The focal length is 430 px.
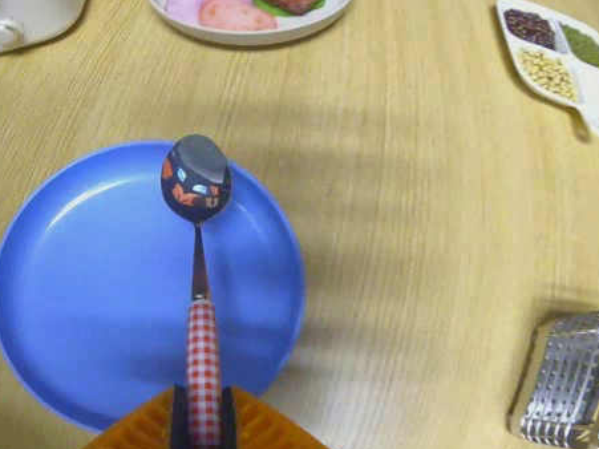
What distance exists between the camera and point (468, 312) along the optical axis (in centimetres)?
26.4

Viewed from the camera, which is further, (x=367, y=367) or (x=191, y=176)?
(x=367, y=367)

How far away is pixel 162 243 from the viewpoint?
26.5 cm

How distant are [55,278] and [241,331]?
0.418ft

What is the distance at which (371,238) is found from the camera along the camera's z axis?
0.281 m

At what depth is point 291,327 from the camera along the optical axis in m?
0.231

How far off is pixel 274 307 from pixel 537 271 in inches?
7.33

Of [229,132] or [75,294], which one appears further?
[229,132]

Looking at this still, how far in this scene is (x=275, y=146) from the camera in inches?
12.07

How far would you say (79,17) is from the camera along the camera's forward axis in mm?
353

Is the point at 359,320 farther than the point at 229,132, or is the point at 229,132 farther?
the point at 229,132

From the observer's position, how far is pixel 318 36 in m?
0.351

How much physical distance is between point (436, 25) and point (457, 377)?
340 millimetres

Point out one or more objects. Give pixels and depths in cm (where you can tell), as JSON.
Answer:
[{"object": "spoon", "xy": [197, 177], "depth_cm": 19.7}, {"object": "divided tray", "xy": [566, 53]}, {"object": "counter", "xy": [407, 161], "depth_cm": 30.4}, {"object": "blue plate", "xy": [101, 294], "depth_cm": 25.0}]

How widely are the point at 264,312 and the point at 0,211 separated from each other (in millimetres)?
218

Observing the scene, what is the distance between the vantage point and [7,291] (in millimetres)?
230

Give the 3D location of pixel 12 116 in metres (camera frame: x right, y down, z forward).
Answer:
(-0.243, -0.110, 0.306)

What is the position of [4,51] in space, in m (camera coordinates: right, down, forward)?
(-0.277, -0.198, 0.321)
